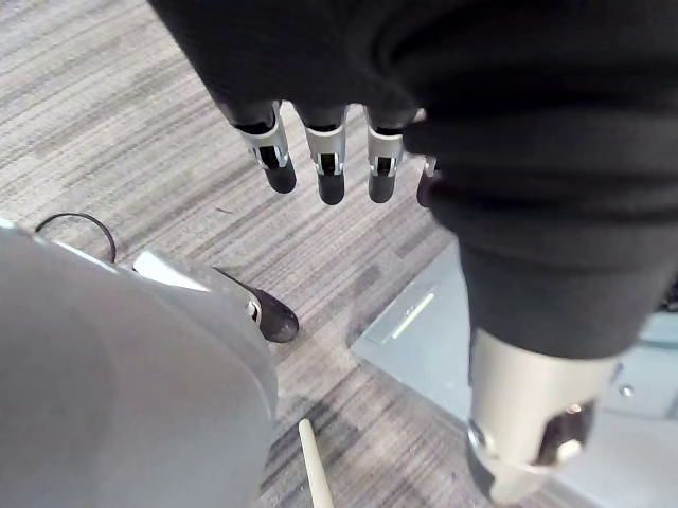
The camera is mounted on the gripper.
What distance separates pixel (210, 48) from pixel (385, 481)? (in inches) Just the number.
27.5
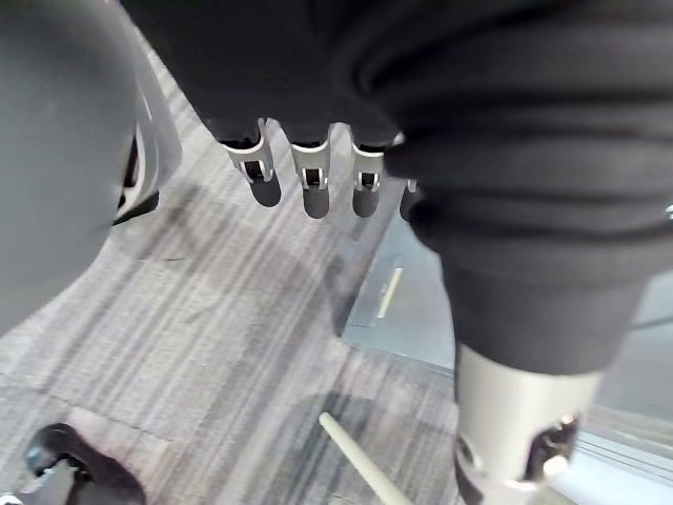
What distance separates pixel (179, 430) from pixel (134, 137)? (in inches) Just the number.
19.0
